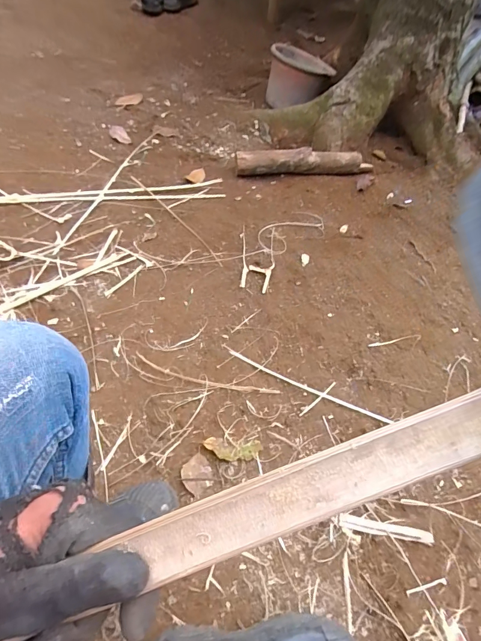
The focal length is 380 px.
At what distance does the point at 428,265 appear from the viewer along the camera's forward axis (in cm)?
102.1

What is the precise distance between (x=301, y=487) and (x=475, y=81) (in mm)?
1834

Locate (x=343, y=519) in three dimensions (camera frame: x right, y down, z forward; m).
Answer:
(0.167, 0.323, 0.624)

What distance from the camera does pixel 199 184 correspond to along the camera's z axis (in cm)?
117.3

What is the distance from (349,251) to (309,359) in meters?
0.38

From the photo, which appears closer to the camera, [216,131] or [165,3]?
[216,131]

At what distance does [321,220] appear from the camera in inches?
44.76

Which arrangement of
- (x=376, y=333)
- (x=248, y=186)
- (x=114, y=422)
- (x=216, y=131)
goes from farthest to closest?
(x=216, y=131)
(x=248, y=186)
(x=376, y=333)
(x=114, y=422)

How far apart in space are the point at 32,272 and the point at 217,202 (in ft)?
1.77

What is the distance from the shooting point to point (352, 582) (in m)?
0.57

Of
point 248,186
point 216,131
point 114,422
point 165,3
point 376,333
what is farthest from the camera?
point 165,3

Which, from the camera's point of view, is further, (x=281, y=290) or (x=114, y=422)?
(x=281, y=290)

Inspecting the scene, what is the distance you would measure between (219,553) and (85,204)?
105.4cm

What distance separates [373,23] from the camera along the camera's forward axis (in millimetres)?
1288

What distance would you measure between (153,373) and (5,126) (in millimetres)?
1082

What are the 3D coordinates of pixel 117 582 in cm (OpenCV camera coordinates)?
(-6.2, 13.3, 19.5)

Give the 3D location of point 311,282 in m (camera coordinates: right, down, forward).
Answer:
(0.176, -0.093, 0.951)

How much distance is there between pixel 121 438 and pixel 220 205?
726 millimetres

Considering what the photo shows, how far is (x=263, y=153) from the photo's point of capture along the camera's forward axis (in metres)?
1.20

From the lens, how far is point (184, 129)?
1.38 metres

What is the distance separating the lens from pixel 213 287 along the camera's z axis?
0.92m

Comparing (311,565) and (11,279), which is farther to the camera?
(11,279)

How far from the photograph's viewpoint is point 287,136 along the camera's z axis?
4.624 feet
